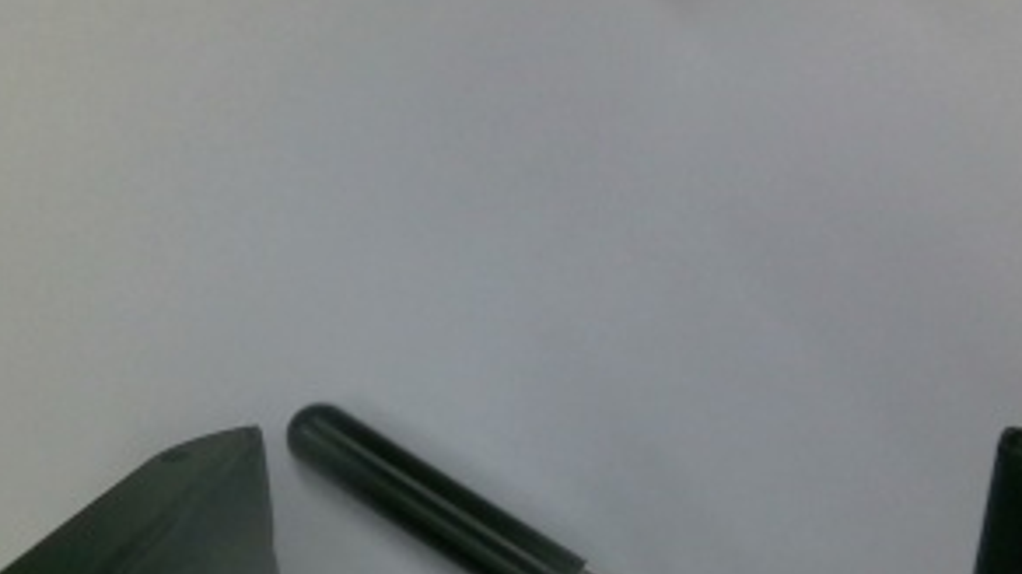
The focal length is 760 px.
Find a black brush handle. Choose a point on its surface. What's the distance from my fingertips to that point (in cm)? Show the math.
Where the fingertips would meet: at (615, 449), depth ≈ 11.2 cm
Black brush handle: at (488, 540), depth ≈ 16.9 cm
Ahead = object depth - fingertip depth = 16.9 - 11.2 = 5.7 cm
Right of the fingertips ≈ -2.4 cm
Down from the fingertips ≈ 2.4 cm
Distance = √(ahead² + right² + down²) = √(5.7² + (-2.4)² + 2.4²) = 6.6 cm
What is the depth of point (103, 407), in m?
0.198
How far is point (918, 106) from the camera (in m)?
0.234
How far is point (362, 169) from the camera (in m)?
0.227
